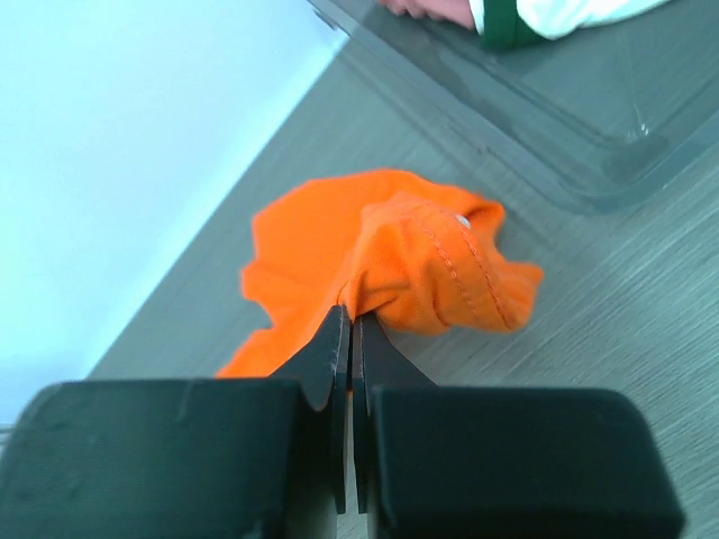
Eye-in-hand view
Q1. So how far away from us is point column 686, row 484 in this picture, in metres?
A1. 0.253 metres

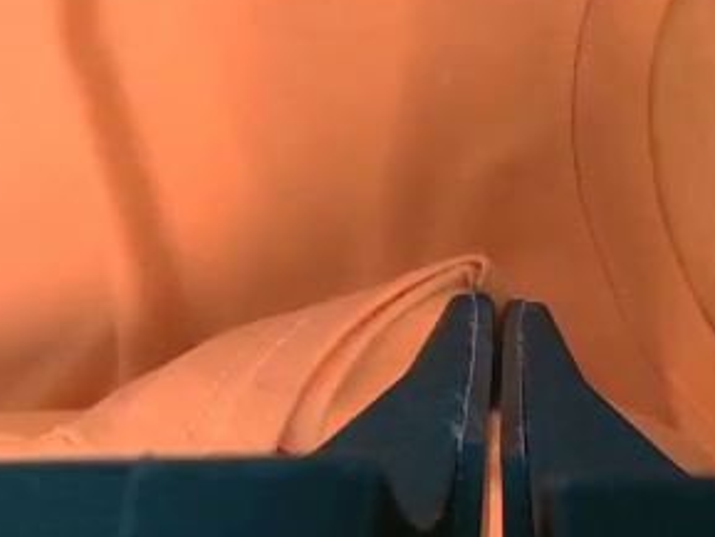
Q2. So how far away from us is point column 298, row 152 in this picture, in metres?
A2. 0.289 metres

